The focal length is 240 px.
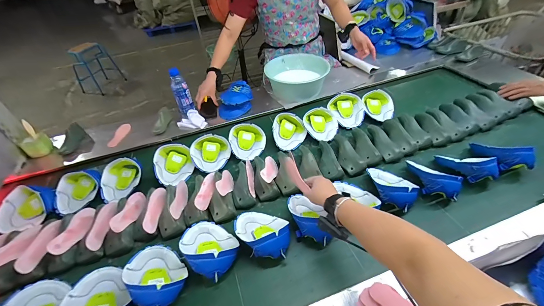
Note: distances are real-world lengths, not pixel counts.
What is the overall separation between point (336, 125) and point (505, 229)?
0.600 m

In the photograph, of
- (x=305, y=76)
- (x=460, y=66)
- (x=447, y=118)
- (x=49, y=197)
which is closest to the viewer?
(x=49, y=197)

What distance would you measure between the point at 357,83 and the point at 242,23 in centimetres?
65.1

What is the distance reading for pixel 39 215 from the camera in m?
0.800

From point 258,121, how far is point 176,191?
18.71 inches

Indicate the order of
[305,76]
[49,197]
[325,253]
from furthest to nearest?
[305,76] > [49,197] > [325,253]

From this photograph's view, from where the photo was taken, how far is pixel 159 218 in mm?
747

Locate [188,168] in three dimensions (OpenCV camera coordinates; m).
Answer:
(-0.312, 0.057, 0.915)

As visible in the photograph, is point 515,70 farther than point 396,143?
Yes

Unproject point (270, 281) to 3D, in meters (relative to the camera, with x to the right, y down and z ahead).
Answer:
(-0.003, 0.320, 0.609)

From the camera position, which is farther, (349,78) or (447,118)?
(349,78)

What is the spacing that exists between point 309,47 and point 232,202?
37.84 inches

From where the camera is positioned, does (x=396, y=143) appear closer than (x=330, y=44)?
Yes

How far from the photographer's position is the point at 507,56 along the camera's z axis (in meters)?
1.397

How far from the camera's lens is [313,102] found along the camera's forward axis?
117.7cm

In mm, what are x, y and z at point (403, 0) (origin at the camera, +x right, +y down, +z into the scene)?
(795, -927, 1480)

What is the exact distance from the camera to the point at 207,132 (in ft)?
3.500

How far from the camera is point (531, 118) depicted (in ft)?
3.390

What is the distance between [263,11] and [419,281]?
1.200 meters

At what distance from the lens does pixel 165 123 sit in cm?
108.0

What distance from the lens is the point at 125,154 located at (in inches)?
40.45

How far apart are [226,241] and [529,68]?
6.216ft

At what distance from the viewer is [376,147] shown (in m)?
0.885
